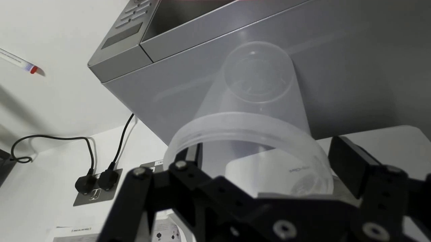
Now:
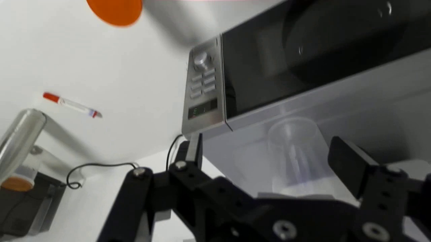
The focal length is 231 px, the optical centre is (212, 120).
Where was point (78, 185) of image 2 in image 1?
[28, 160]
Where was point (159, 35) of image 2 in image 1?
out of view
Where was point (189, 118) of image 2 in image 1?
[103, 48]
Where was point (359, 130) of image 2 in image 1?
[330, 78]
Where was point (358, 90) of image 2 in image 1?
out of view
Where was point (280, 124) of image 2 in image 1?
[217, 56]
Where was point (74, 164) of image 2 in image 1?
[22, 135]
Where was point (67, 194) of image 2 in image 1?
[16, 169]
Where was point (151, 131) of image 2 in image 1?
[105, 99]
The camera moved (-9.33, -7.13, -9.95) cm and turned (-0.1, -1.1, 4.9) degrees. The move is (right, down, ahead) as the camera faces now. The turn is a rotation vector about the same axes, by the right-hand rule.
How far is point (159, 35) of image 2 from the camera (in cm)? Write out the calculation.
Same point in image 1: out of view, so can't triangulate
Depth by eye ≈ 50.2 cm
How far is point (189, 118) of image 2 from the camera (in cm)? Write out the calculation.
Same point in image 1: (103, 48)
Lens distortion: small
Without the rotation = (103, 48) rotated by (0.1, 1.1, -4.9) degrees = (103, 58)
Parallax in x = 103 - 189 = -86 px
Pixels from centre = 103 - 212 = -109 px
Depth = (focal length · move right - pixels from centre · move ahead) / parallax = (231 · (-9.33) - (-109) · (-9.95)) / (-86) = (-2155.23 - 1084.55) / (-86) = -3239.78 / (-86) = 37.7 cm
